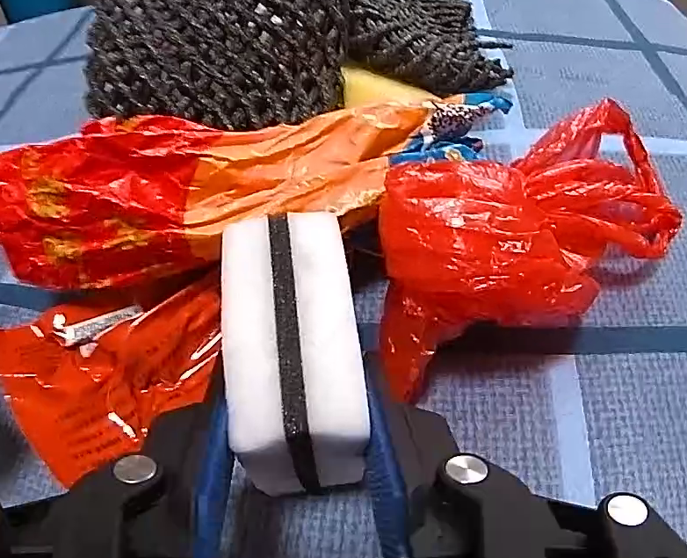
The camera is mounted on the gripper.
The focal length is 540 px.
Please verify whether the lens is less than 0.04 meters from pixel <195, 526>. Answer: No.
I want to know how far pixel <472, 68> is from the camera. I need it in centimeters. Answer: 22.2
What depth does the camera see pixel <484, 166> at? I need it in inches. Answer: 5.6
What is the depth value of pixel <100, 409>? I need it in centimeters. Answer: 15.0
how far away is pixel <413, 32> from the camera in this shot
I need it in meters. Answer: 0.224
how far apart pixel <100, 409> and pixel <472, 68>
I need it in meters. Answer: 0.199
